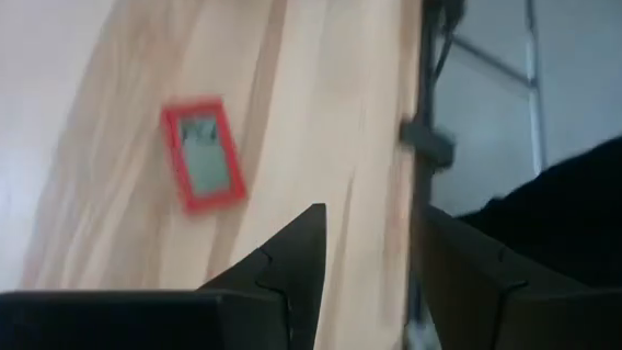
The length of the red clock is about 6 cm.
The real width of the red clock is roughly 4 cm.
